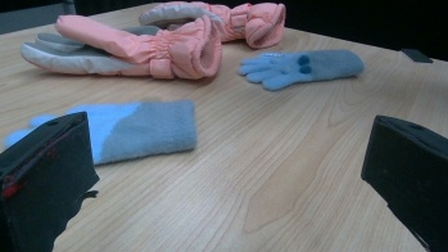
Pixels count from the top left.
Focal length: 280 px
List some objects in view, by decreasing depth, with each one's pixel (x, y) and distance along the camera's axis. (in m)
- pink winter glove: [262, 25]; 0.354 m
- blue knit glove: [275, 71]; 0.299 m
- pink winter glove: [193, 50]; 0.255 m
- blue knit glove: [118, 133]; 0.197 m

